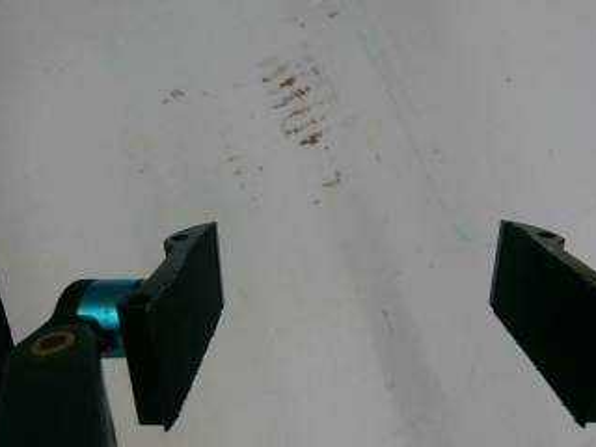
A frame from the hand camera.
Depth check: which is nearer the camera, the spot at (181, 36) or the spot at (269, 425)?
The spot at (269, 425).

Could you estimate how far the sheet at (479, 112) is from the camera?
268 mm.

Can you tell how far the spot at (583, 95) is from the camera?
263 mm.

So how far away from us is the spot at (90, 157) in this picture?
292 mm.

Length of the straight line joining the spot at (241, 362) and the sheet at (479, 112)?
229 mm.

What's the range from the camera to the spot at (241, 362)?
262 mm.

